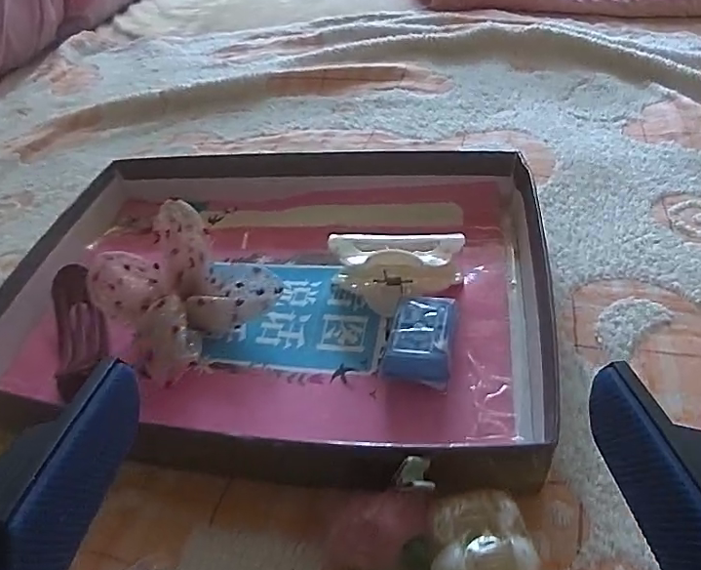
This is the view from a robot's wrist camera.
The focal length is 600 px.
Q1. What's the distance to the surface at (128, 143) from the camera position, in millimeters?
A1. Close to 537 mm.

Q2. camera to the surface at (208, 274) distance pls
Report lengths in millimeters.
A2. The surface at (208, 274) sits about 323 mm away.

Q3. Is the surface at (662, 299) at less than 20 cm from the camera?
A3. no

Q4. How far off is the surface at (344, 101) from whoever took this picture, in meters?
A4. Its depth is about 0.541 m.

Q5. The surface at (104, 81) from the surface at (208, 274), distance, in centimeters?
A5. Straight line: 50.1 cm.

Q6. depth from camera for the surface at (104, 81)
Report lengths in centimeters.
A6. Approximately 68.8 cm.

